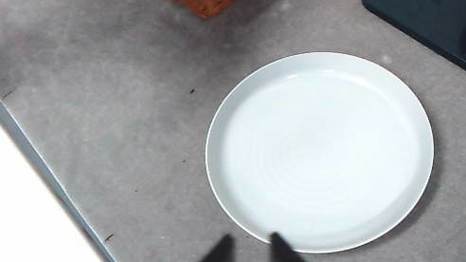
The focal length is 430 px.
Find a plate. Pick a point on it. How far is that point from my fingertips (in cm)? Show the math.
Where the fingertips would meet: pixel (253, 247), depth ≈ 12.3 cm
Plate: pixel (319, 153), depth ≈ 36.4 cm
Ahead = object depth − fingertip depth = 36.4 − 12.3 = 24.1 cm
Right of the fingertips ≈ 5.9 cm
Down from the fingertips ≈ -2.2 cm
Total distance = √(ahead² + right² + down²) = √(24.1² + 5.9² + (-2.2)²) = 24.9 cm
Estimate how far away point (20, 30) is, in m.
0.519
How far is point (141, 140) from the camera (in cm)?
41.1
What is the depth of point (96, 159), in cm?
41.0
